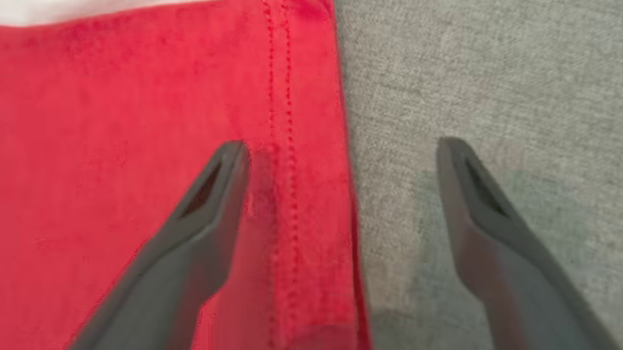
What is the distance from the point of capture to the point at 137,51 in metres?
0.147

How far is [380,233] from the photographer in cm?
12.7

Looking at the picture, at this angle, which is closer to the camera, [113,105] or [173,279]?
[173,279]

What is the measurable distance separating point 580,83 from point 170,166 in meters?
0.116

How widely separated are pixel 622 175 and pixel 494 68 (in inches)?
1.67

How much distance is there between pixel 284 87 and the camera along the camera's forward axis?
136 mm

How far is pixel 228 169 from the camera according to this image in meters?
0.098

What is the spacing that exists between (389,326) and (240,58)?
0.277 ft

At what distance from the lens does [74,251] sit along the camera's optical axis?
0.135m

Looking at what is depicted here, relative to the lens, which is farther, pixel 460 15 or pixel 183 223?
pixel 460 15

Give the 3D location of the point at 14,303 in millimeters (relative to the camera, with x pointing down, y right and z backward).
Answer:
(34, -80, -134)

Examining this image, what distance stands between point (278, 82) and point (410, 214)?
0.171 feet

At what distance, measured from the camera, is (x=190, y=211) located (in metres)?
0.089

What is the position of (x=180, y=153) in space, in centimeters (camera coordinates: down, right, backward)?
(-0.6, -3.7, -13.6)

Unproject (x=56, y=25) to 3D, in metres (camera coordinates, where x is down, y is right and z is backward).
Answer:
(-0.049, -0.083, -0.153)

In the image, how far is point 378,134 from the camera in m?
0.132

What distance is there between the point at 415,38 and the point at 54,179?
0.372 feet

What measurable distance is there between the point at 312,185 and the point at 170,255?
0.054m

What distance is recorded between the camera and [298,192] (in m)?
0.128

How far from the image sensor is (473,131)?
0.128 metres

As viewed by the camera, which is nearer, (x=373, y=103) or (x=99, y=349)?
(x=99, y=349)
